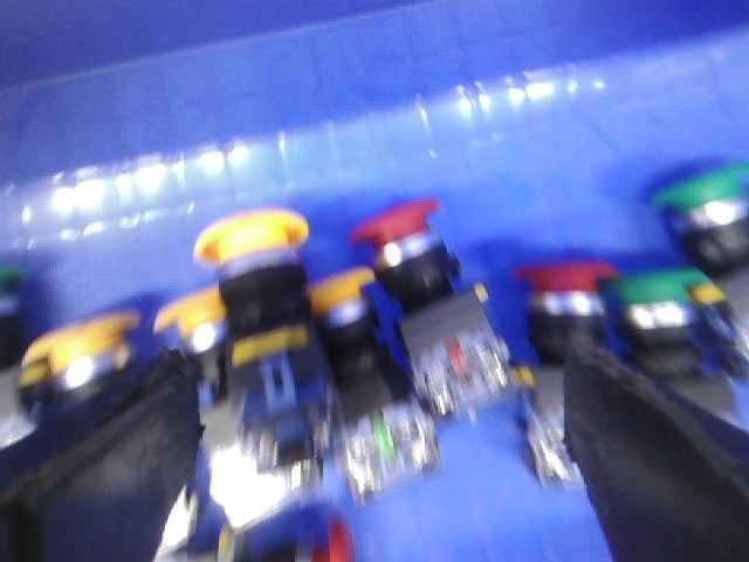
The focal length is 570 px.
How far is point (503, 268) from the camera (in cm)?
23.8
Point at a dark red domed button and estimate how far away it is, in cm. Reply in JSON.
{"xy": [402, 221], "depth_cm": 21.2}
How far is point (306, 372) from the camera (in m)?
0.172
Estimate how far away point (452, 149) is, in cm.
24.9
